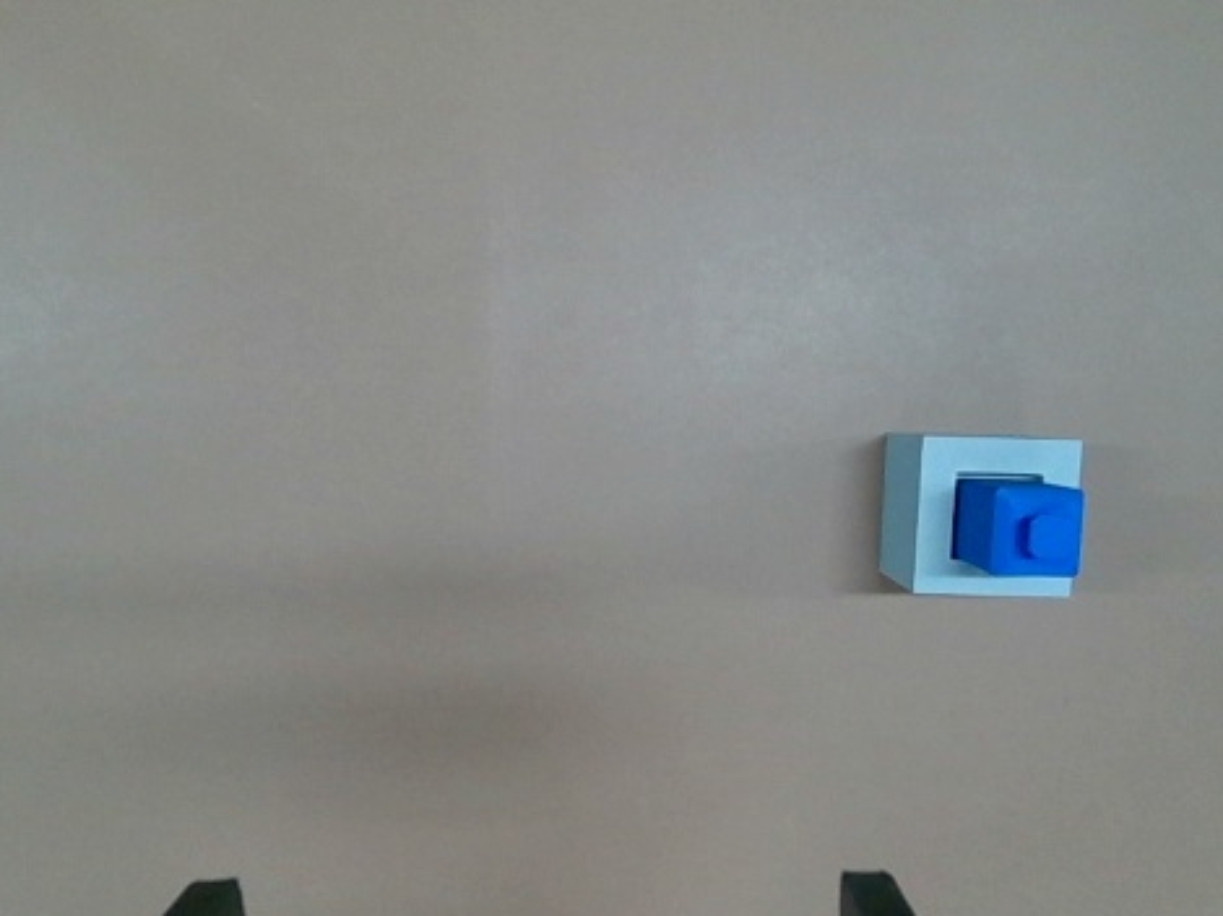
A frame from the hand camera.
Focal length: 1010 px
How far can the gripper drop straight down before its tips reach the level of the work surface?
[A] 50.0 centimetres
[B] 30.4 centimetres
[A]
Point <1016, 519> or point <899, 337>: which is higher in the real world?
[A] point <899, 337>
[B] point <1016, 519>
[B]
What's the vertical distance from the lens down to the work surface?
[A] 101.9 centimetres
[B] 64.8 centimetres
[B]
